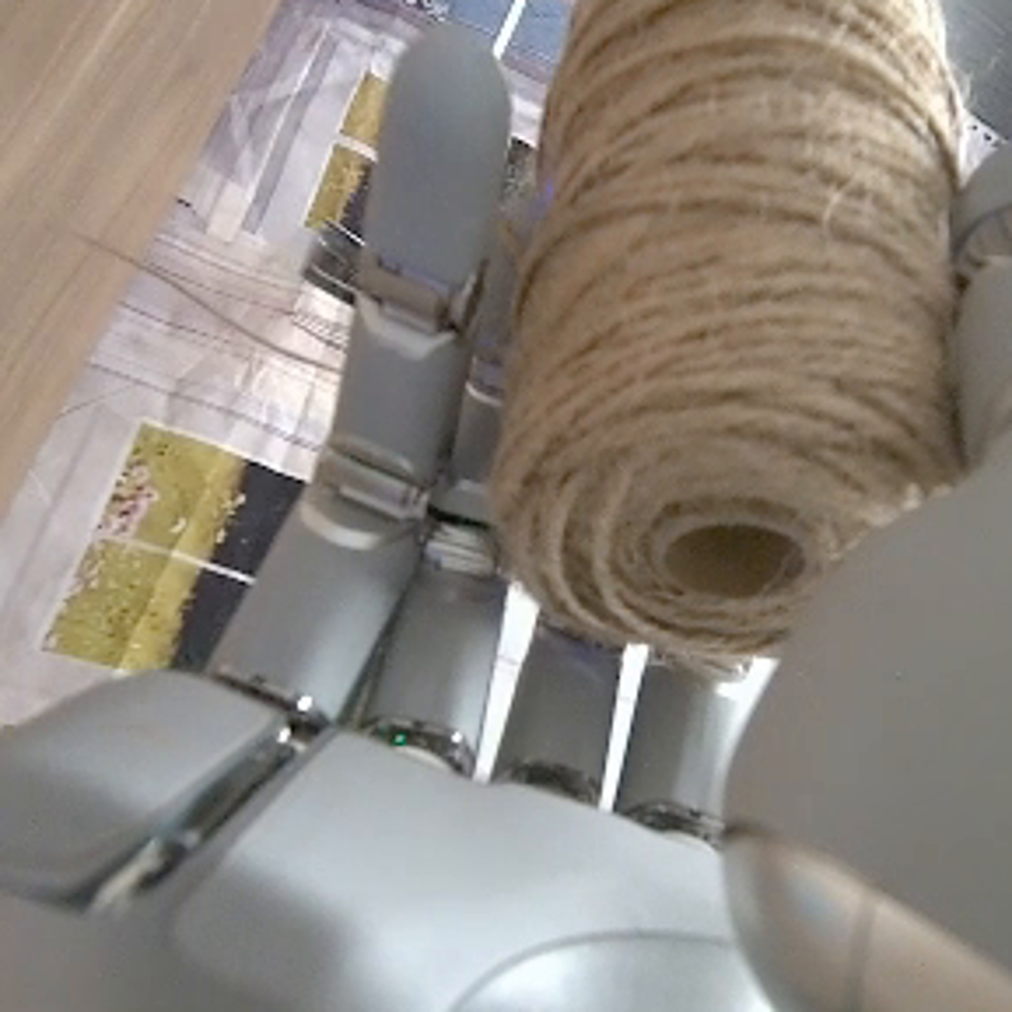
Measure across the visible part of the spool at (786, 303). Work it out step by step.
Actual size ≈ 5.1 cm
Opposite edges: (519, 293), (953, 310)
Size in pixels = √((953 − 519)² + (310 − 293)²) = 434 px
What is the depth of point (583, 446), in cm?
8.4
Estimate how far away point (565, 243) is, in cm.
9.1
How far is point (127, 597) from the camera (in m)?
0.48
